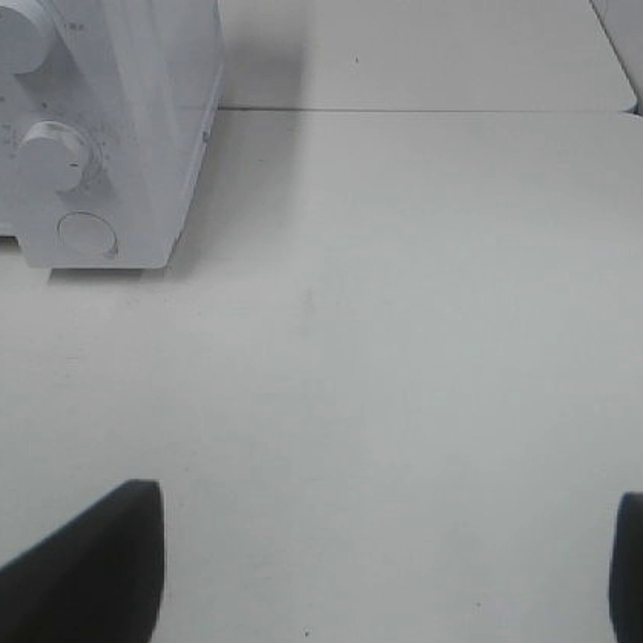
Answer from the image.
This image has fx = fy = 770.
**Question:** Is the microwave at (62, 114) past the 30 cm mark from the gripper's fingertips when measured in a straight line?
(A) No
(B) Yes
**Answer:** (B)

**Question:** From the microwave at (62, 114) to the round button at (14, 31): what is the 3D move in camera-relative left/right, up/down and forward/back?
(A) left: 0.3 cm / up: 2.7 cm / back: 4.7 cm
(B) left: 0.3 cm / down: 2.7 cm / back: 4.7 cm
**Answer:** (A)

